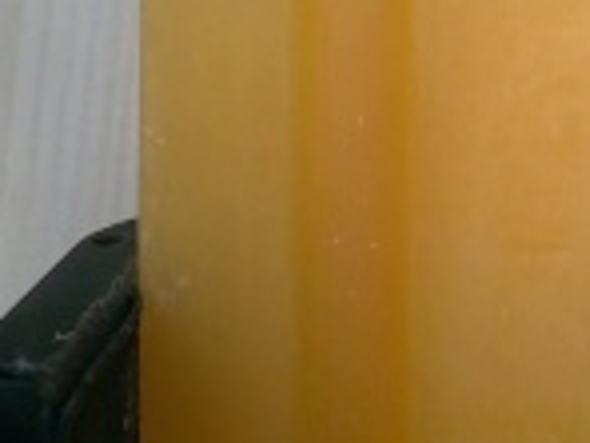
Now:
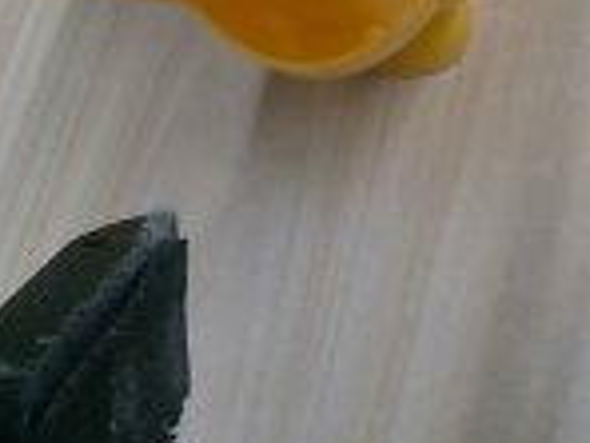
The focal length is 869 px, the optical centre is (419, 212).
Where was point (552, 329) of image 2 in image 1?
out of view
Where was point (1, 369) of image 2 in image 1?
on the gripper
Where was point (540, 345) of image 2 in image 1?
out of view
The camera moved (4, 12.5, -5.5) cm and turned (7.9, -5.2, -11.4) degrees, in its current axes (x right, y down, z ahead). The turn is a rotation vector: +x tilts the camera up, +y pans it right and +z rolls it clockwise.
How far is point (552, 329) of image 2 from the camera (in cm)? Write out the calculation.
Match in image 1: out of view, so can't triangulate
Depth by eye ≈ 19.7 cm
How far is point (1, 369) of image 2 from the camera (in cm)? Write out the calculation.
Match in image 1: it moves with the camera, so can't triangulate
Depth by eye ≈ 6.5 cm
